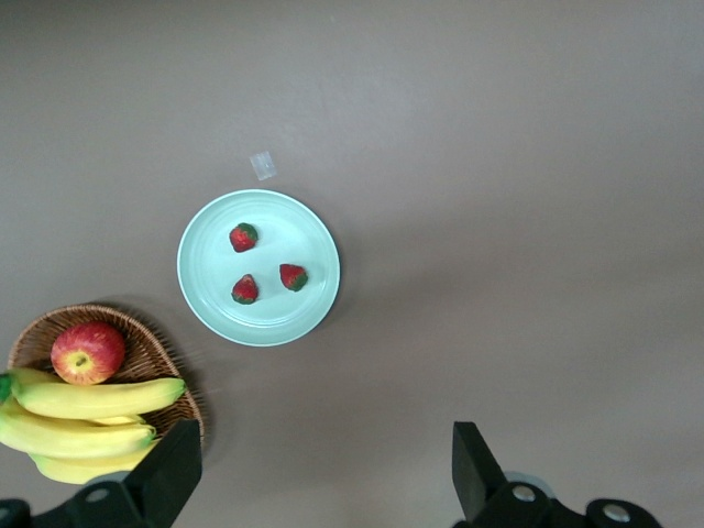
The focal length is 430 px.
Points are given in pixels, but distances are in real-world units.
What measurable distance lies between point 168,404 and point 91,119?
356mm

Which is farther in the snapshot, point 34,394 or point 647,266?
point 647,266

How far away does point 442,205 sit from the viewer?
535mm

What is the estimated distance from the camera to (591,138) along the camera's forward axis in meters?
0.522

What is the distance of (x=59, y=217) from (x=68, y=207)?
0.057 ft

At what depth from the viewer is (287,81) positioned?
499mm

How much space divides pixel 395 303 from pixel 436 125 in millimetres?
227

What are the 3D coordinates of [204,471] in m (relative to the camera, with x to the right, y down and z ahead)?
(-0.217, 0.290, 0.607)

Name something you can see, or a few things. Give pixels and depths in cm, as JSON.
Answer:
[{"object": "plate", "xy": [210, 275], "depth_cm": 53.8}, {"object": "red apple", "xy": [88, 352], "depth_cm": 48.9}, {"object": "basket", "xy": [166, 352], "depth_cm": 53.0}]

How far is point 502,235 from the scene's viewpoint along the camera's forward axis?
0.546m

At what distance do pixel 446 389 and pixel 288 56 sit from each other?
47.1cm

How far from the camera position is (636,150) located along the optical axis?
20.76 inches

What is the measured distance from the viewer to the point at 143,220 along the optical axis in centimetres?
52.9

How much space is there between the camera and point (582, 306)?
0.569 m

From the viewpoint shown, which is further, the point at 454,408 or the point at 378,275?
the point at 454,408

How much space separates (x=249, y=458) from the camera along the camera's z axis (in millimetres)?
604

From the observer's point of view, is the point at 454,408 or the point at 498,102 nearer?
the point at 498,102

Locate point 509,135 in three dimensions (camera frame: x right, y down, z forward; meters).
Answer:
(0.189, -0.163, 0.519)
